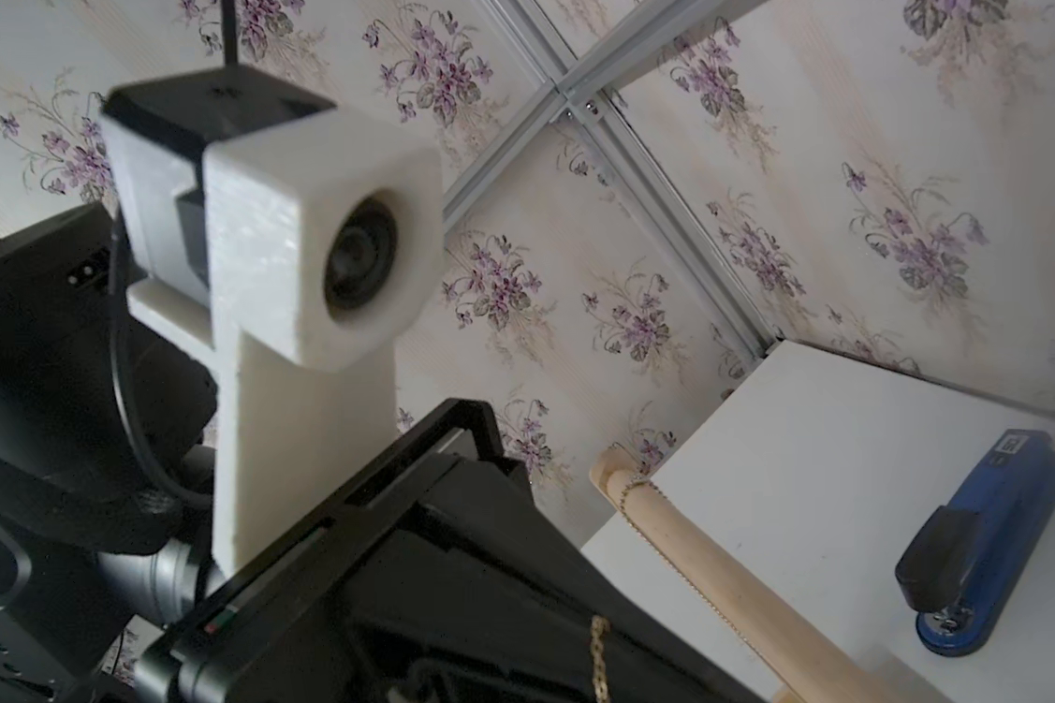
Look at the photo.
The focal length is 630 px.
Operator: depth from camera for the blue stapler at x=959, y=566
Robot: 0.389 m.
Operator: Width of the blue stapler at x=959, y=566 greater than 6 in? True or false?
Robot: False.
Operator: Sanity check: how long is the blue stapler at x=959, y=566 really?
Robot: 0.151 m.
